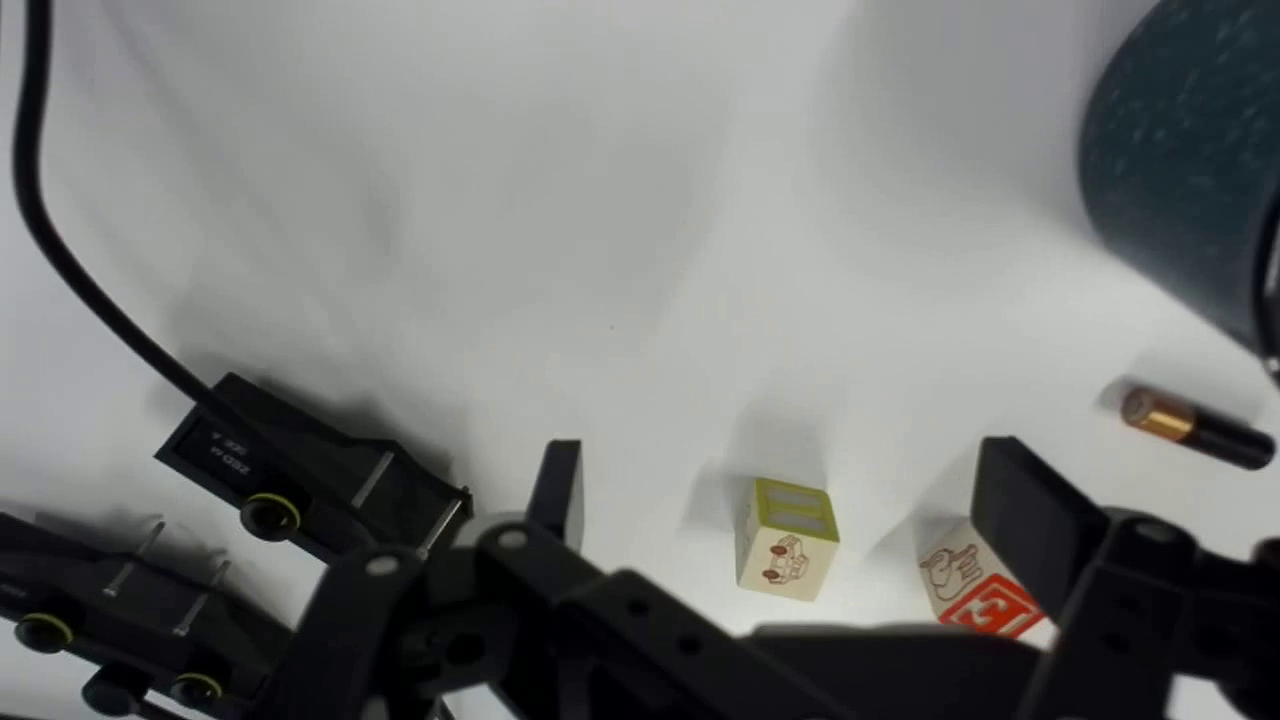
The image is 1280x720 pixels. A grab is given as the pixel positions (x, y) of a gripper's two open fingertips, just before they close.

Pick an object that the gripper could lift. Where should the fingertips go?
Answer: [[716, 510], [846, 536]]

